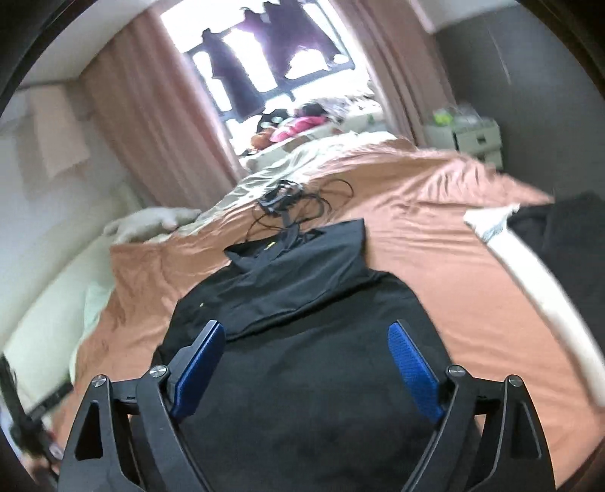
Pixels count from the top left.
Seen from the camera, the surface at <387, 309> lies at a depth of 0.31 m.
The z-distance from the camera to the surface at <323, 69> is 1.69 m.
Between the surface at <489, 303> and the surface at <470, 220>, the greater distance from the camera belongs to the surface at <470, 220>.
With the surface at <239, 446> set to zero depth, the surface at <131, 307> sits at 0.61 m.
The surface at <261, 142> has a depth from the camera of 1.73 m.
